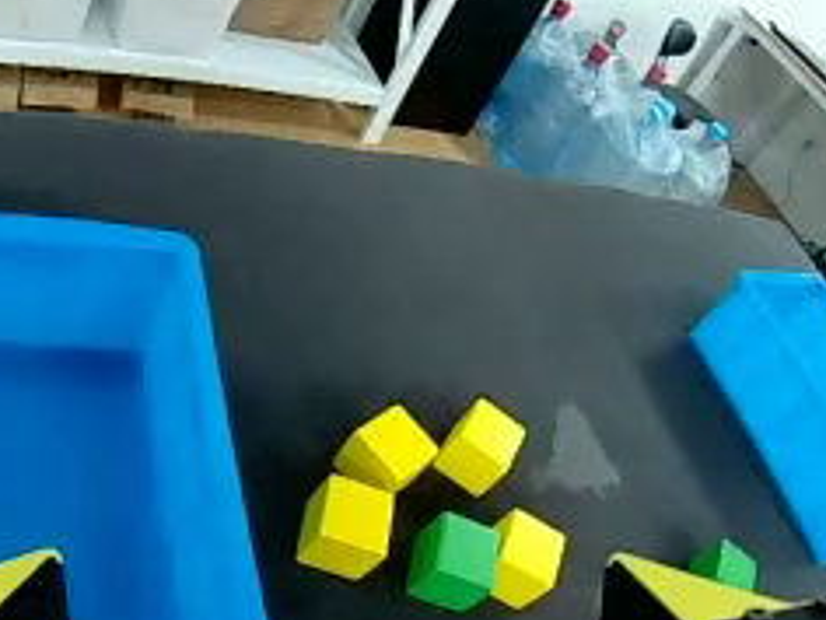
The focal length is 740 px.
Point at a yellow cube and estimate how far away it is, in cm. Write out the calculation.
Pixel: (348, 516)
Edges: (306, 515), (389, 542)
Span in pixels = √((389 - 306)² + (542 - 515)²) = 87 px
Physical span ≈ 3.6 cm
Distance = focal length · physical span / span in pixels = 740 · 3.6 / 87 = 30.6 cm
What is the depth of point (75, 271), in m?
0.283
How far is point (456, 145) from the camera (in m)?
2.086
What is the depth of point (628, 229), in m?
0.623
